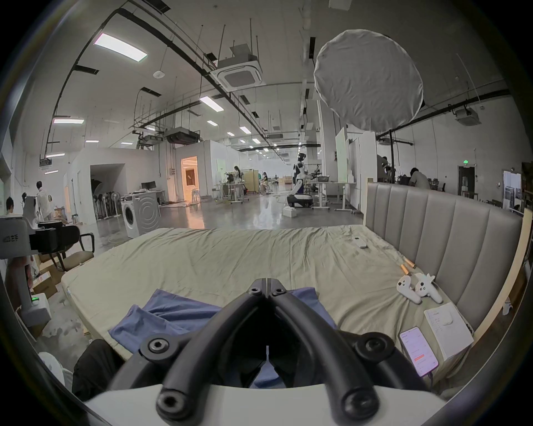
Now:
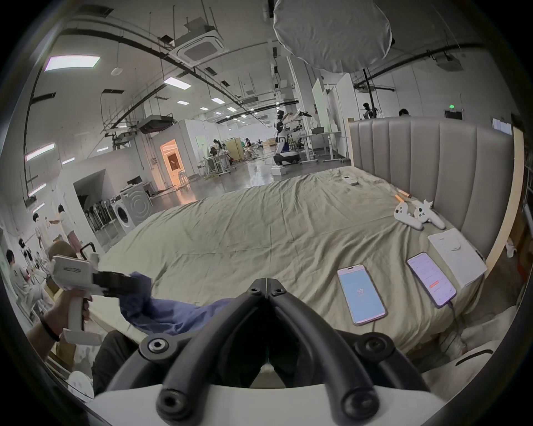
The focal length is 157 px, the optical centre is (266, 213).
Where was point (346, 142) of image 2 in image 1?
[359, 194]
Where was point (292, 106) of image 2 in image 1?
[313, 149]
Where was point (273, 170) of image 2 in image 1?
[285, 211]
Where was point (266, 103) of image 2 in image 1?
[290, 141]
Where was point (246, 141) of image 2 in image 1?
[264, 174]
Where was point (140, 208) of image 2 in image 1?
[148, 215]
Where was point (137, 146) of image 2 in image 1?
[160, 152]
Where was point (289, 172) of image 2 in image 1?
[300, 216]
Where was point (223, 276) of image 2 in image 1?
hidden
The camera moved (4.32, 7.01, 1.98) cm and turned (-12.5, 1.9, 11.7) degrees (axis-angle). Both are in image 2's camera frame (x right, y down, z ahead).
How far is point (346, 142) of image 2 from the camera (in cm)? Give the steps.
In image 1: (359, 194)
Lens distortion: too large to triangulate
Depth by eye ≈ 299.2 cm
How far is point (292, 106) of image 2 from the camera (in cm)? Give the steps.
In image 1: (313, 149)
Lens distortion: too large to triangulate
Depth by eye ≈ 605.3 cm
